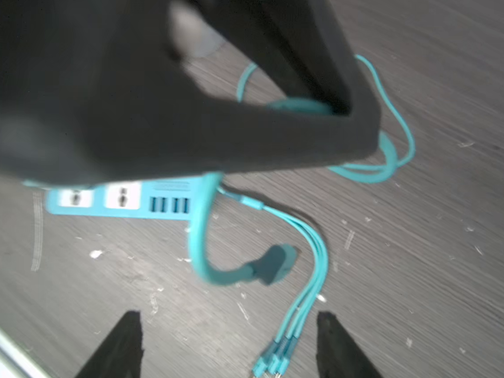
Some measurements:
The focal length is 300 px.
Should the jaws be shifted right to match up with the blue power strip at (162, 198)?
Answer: Nope.
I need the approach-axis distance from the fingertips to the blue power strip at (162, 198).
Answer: Approximately 17.1 centimeters.
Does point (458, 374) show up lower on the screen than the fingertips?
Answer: Yep.
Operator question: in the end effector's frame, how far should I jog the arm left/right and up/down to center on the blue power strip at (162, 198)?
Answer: Left: 7.8 centimeters / down: 7.1 centimeters.
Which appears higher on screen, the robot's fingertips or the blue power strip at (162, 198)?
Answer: The blue power strip at (162, 198).
